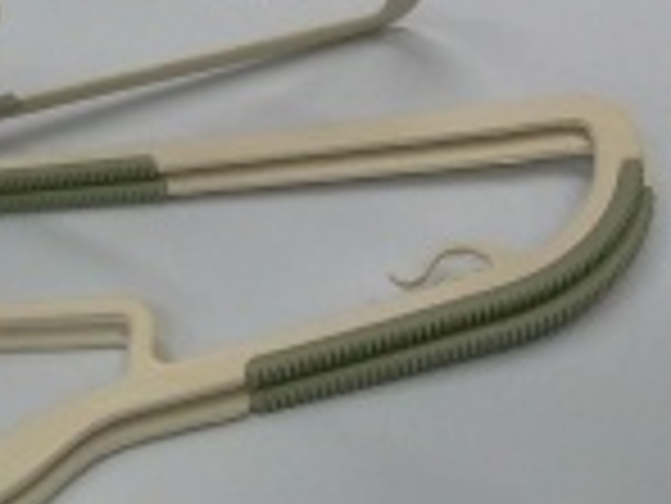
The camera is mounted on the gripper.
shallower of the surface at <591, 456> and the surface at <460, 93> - the surface at <591, 456>
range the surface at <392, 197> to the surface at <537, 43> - 8 cm
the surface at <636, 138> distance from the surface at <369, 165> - 7 cm
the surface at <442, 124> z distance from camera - 29 cm
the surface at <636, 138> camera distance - 27 cm
